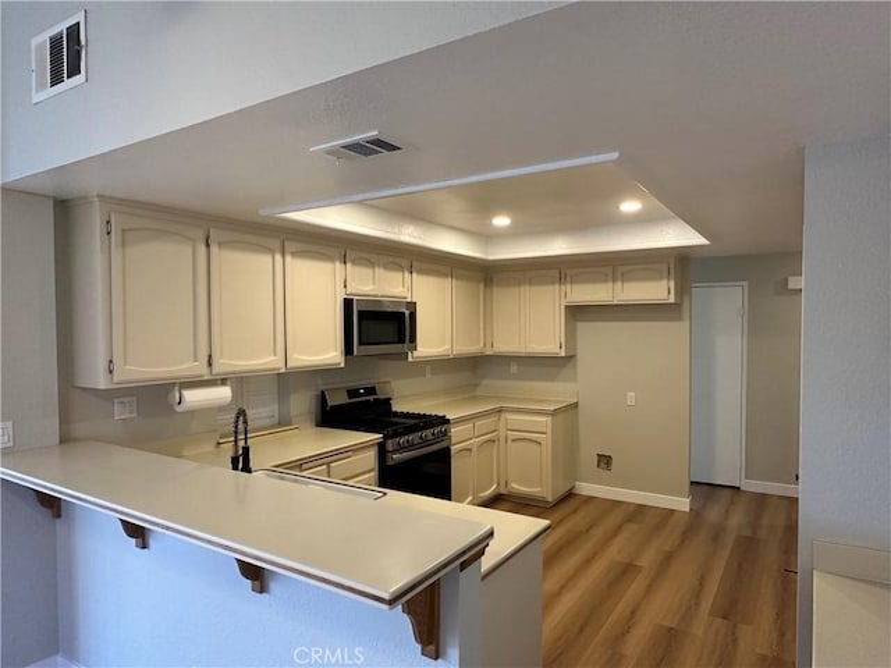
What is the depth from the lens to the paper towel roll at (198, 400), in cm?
285.0
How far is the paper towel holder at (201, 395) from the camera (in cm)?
280.3
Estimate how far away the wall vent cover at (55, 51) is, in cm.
203.3
